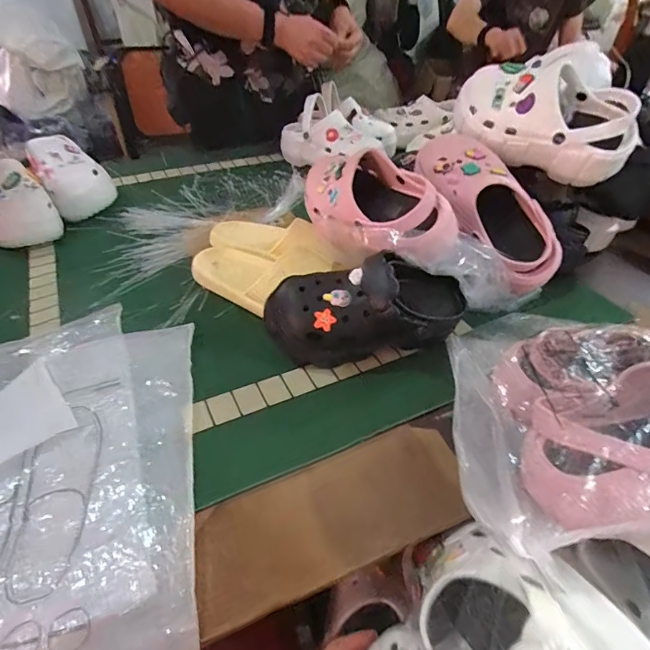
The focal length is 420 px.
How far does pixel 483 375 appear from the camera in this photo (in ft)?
1.540

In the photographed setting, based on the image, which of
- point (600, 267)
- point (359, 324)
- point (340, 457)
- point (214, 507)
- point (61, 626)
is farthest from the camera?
point (600, 267)

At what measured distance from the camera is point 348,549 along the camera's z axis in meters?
0.377

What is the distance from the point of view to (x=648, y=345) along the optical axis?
1.393 feet

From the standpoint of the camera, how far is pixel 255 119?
1.117 meters

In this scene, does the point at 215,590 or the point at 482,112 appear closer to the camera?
the point at 215,590

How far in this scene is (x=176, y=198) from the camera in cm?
86.7

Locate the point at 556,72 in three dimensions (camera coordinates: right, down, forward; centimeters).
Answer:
(31.1, -33.9, 56.9)

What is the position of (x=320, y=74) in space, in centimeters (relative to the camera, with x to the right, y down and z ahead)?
(-1.1, -60.9, 103.0)

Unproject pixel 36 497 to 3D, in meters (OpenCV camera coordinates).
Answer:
(-0.274, 0.164, 0.403)

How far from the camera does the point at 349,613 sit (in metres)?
0.470

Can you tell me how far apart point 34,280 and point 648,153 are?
3.152 ft

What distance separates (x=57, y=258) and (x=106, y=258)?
8.5 cm

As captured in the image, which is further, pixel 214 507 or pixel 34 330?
pixel 34 330

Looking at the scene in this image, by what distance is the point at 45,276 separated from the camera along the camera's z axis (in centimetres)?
67.4

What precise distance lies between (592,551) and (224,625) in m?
0.345

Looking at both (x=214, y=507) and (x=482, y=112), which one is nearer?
(x=214, y=507)

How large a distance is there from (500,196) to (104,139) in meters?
2.396

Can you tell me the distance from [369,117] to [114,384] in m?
0.852

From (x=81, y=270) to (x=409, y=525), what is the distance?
23.75 inches

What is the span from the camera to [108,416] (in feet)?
1.517

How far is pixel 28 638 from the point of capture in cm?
31.8

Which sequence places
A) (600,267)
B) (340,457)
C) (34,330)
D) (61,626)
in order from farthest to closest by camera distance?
(600,267)
(34,330)
(340,457)
(61,626)
